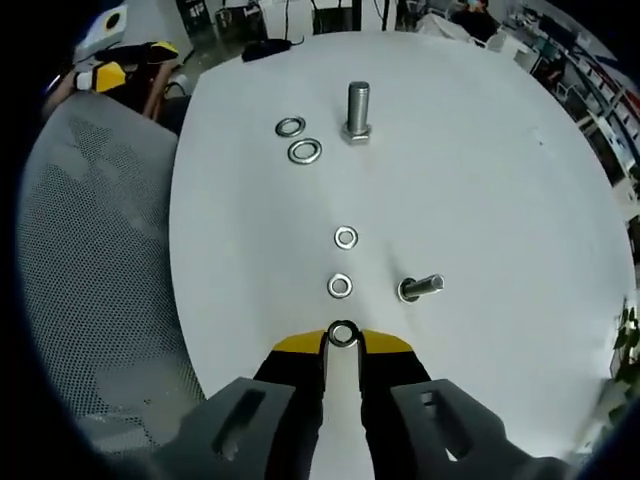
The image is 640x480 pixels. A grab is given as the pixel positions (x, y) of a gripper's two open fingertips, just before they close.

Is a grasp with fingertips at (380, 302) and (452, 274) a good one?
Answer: Yes

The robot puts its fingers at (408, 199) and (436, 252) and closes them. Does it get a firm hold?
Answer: No

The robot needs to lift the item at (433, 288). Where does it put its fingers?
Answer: [[415, 309], [422, 267]]

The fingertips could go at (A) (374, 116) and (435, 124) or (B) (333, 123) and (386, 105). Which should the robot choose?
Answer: B

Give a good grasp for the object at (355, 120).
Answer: [[335, 111], [380, 112]]

